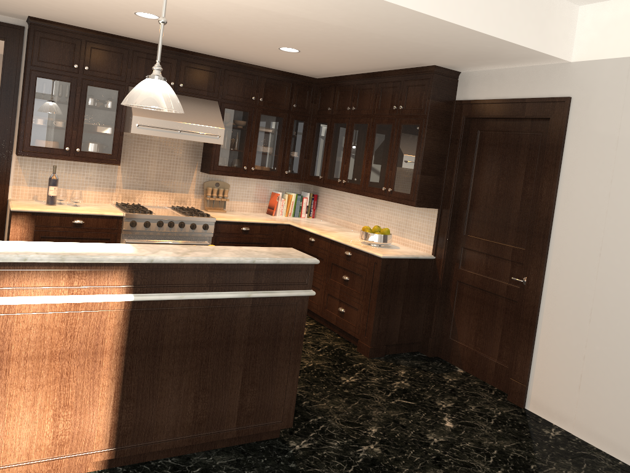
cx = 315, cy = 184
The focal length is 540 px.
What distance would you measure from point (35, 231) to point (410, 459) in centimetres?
364

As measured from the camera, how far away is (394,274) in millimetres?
4776

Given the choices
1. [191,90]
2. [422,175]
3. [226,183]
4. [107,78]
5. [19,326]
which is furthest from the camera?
[226,183]

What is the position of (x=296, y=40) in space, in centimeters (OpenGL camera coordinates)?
(-15, 118, -444)

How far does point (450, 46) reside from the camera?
3.97 meters

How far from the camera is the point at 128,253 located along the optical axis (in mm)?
2619

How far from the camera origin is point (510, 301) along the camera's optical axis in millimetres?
4363

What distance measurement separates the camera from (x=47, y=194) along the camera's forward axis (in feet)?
16.6

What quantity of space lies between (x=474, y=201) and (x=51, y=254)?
3.49m

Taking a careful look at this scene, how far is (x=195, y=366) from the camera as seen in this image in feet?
9.22

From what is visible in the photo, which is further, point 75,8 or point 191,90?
point 191,90

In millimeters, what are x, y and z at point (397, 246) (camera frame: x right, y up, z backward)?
(793, -594, -5247)

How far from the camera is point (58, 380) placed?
97.4 inches

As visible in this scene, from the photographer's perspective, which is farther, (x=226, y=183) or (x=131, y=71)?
(x=226, y=183)

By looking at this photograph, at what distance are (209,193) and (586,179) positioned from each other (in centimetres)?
384

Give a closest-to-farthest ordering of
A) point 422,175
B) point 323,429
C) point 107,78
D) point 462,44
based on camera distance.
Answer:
point 323,429
point 462,44
point 422,175
point 107,78

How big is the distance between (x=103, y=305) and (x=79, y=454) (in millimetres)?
717

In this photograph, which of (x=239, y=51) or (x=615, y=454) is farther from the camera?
(x=239, y=51)

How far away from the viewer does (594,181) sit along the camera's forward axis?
3756 millimetres

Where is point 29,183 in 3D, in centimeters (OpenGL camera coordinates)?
(-277, 1, -527)

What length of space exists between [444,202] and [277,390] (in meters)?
2.52

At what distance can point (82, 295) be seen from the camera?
2.47 m

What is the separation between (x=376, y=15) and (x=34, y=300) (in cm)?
246
